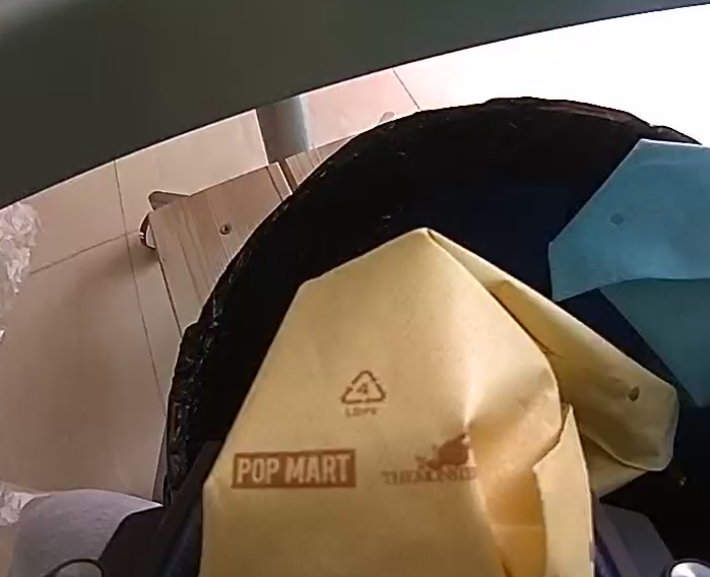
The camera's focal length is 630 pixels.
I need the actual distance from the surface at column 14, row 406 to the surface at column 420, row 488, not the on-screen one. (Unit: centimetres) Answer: roughly 98.0 centimeters
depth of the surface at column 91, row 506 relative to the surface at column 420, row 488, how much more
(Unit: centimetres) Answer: roughly 18.4 centimeters
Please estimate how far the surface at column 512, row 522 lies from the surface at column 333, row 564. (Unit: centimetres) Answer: roughly 2.2 centimeters
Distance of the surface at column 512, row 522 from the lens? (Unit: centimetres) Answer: roughly 7.1 centimeters
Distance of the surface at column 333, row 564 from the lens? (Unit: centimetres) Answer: roughly 7.1 centimeters
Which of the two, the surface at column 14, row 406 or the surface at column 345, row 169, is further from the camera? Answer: the surface at column 14, row 406
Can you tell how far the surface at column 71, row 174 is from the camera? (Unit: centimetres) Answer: roughly 10.9 centimeters
